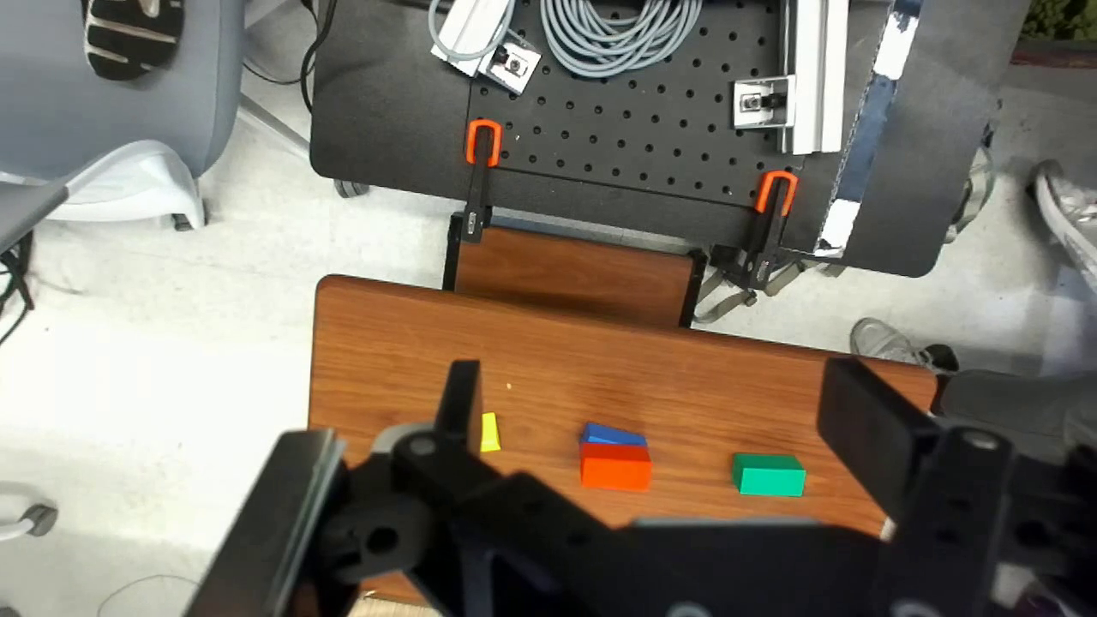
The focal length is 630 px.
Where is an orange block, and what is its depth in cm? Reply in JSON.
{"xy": [614, 465], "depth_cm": 58.5}
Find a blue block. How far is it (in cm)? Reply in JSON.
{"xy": [600, 434], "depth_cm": 61.5}
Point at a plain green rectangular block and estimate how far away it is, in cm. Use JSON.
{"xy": [767, 474], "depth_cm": 60.2}
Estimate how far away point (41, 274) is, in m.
1.390
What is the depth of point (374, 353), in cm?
60.4
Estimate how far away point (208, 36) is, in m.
0.803
